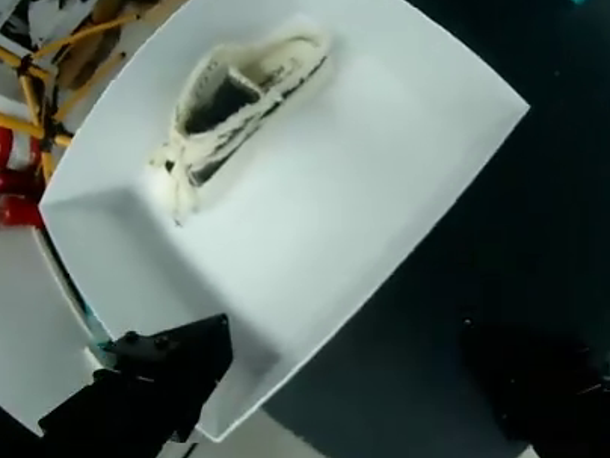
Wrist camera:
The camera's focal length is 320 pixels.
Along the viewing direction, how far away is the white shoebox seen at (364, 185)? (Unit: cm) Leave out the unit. 33.9
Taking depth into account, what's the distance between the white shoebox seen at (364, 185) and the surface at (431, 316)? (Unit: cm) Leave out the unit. 16.9
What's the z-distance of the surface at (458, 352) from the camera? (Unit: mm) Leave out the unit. 332
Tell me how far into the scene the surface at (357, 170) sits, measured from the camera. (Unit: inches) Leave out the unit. 13.4
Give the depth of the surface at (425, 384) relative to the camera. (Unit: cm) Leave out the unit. 33.6
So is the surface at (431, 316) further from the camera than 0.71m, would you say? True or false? False.
